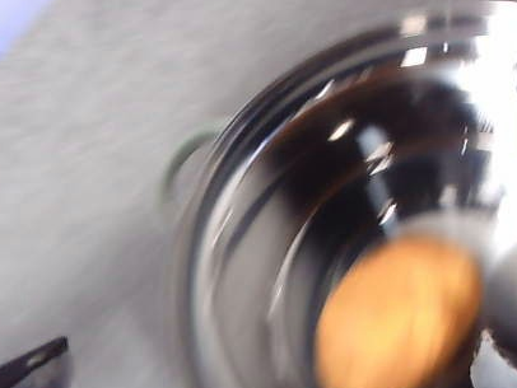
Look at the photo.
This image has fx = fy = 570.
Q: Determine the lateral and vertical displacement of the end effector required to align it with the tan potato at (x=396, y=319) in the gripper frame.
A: 55 mm right, 54 mm down
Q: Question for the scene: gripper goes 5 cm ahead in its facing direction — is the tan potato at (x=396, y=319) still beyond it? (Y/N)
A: Y
